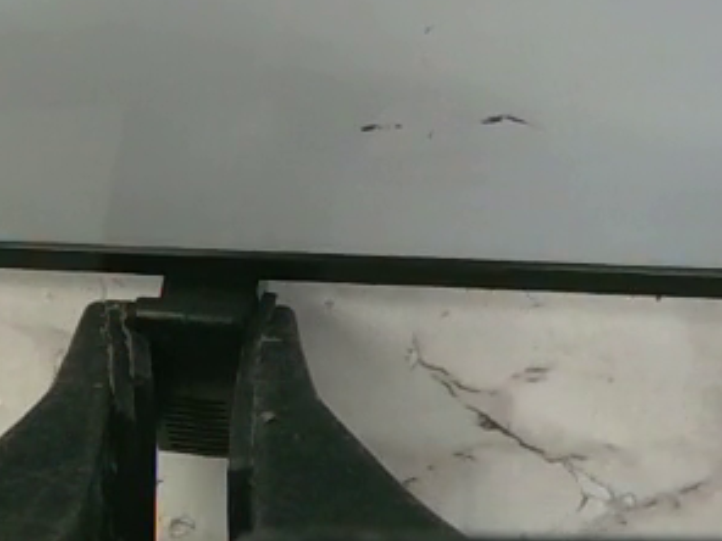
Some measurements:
Which lies at the greater depth: pixel (376, 473) or pixel (91, 318)?

Of pixel (376, 473) and pixel (91, 318), the one farther from the camera is pixel (91, 318).

Which lies at the greater depth: pixel (64, 135) or pixel (96, 478)?

Of pixel (64, 135) and pixel (96, 478), the one farther from the camera is pixel (64, 135).

Which lies at the greater depth: pixel (196, 186) or pixel (452, 342)?

Of pixel (196, 186) and pixel (452, 342), the one farther from the camera is pixel (452, 342).

Is the gap between the camera and pixel (345, 383) smaller than 9 cm? Yes or no?

no

Estimate the real-world distance between pixel (64, 135) and pixel (345, 383). Give it in cm.

The segment joining pixel (64, 135) and pixel (345, 383) has a length of 6.5 cm.

Estimate how far pixel (96, 478) lies from pixel (376, 473) in the physical scene. Give it in cm.

Pixel (96, 478) lies at a distance from pixel (376, 473) of about 2.3 cm.

